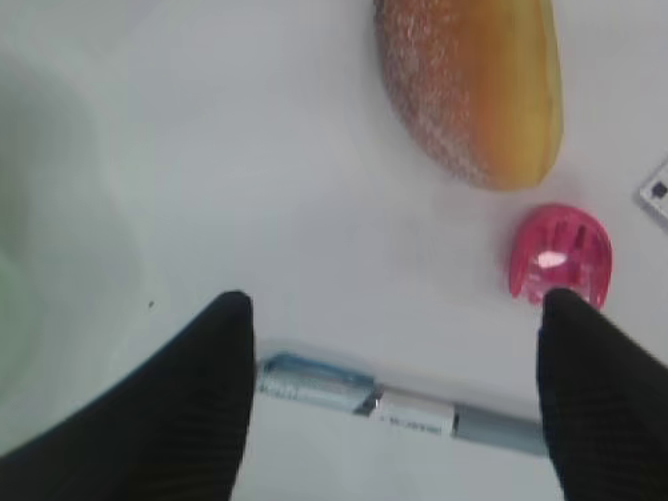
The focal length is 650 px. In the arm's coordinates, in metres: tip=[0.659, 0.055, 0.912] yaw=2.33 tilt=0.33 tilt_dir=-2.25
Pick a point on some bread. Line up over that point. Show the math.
Bread: at (466, 32)
Going straight down, the gripper lands at: (409, 228)
Error right in the picture ≈ 0.018 m
Error up in the picture ≈ 0.071 m
Picture right, in the arm's axes = (cos(yaw), sin(yaw)) = (cos(2.33), sin(2.33)) = (-0.688, 0.725)
Picture up, in the arm's axes = (-sin(yaw), cos(yaw)) = (-0.725, -0.688)
Move = error right × picture right + error up × picture up = 0.018 × (-0.688, 0.725) + 0.071 × (-0.725, -0.688) = (-0.064, -0.036) m
Goal = tip + move = (0.659, 0.055) + (-0.064, -0.036) = (0.595, 0.019) m
Distance to move = √((-0.064)² + (-0.036)²) = 0.073 m
Already lined up (within 0.02 m)? 0.073 ≥ 0.02, so no
